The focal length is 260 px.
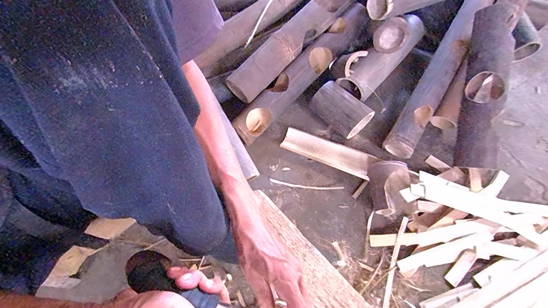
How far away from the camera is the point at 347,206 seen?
55.1 centimetres

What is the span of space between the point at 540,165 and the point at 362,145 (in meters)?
0.380

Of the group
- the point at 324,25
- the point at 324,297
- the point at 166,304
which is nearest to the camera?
the point at 166,304

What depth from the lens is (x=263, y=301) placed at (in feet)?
0.995

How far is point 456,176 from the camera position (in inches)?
22.25

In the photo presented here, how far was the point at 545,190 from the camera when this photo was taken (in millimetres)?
541

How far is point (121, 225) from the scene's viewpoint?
0.456m

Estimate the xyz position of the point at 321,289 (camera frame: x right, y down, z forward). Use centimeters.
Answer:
(8.1, 22.9, 43.4)

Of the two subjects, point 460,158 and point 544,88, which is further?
point 544,88

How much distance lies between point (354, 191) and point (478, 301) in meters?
0.275

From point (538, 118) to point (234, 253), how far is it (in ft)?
2.583

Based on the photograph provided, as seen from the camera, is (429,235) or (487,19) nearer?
(429,235)

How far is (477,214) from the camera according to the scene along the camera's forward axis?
502mm

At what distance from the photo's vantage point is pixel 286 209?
553 millimetres

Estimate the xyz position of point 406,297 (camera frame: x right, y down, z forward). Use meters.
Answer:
(0.240, 0.259, 0.465)

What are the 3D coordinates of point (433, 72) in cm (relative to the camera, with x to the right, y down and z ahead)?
(40.5, -20.8, 65.4)

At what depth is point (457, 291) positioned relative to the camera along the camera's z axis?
46.1 centimetres

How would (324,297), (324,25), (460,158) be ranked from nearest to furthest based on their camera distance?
(324,297)
(460,158)
(324,25)

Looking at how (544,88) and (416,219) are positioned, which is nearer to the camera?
(416,219)

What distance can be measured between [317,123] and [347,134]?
8.3 cm

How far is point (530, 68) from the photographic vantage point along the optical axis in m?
0.663

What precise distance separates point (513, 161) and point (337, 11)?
1.836 feet

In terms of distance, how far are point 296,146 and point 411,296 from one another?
36.8cm
